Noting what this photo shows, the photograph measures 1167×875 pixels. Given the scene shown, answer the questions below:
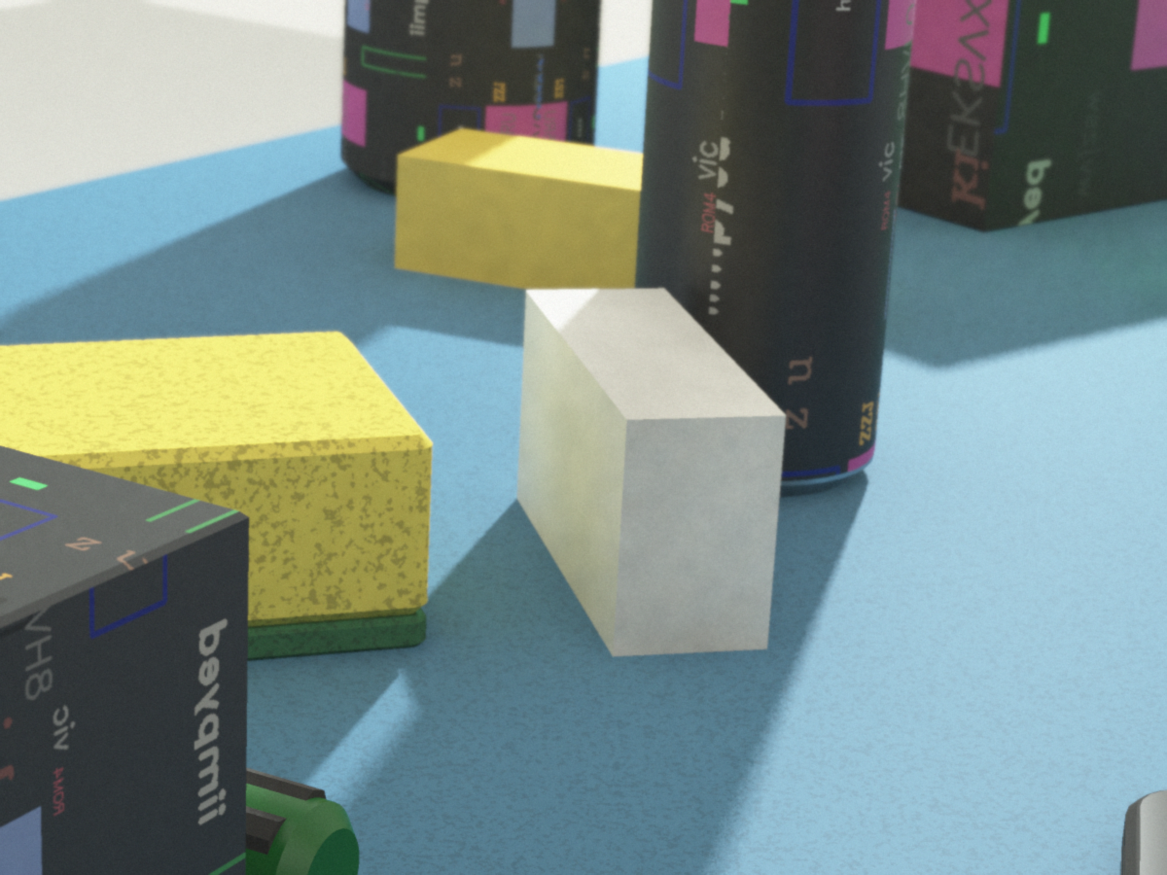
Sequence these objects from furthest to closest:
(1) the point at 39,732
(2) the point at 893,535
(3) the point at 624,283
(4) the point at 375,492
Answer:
(3) the point at 624,283 → (2) the point at 893,535 → (4) the point at 375,492 → (1) the point at 39,732

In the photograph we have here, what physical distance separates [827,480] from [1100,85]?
0.285 metres

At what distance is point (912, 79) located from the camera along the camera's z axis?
0.779 meters

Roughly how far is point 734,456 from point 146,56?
5.516 metres

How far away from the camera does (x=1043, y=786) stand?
42.2 centimetres

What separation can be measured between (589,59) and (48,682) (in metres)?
0.513

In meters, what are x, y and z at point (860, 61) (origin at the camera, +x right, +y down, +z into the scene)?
(0.054, -0.073, 0.515)

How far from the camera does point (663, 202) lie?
0.532 metres

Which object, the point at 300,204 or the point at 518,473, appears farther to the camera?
the point at 300,204

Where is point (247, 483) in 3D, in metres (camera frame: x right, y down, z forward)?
(-0.056, 0.008, 0.441)

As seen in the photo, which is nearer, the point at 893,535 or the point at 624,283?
the point at 893,535

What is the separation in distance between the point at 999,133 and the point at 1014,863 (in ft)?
1.305

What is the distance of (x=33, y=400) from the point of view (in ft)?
1.498

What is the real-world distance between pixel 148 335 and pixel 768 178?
0.181 meters

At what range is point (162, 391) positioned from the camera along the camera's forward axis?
0.465 metres

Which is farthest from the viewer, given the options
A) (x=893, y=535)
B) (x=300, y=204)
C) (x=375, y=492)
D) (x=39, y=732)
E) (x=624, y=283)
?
(x=300, y=204)

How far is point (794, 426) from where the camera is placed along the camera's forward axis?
535 mm

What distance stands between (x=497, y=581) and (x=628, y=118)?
429mm

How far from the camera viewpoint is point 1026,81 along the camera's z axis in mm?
761

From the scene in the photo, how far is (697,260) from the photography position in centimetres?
52.8

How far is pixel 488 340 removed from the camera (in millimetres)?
640

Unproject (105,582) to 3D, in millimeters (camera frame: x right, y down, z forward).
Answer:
(-52, 16, 285)

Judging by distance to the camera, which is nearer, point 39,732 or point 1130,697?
point 39,732
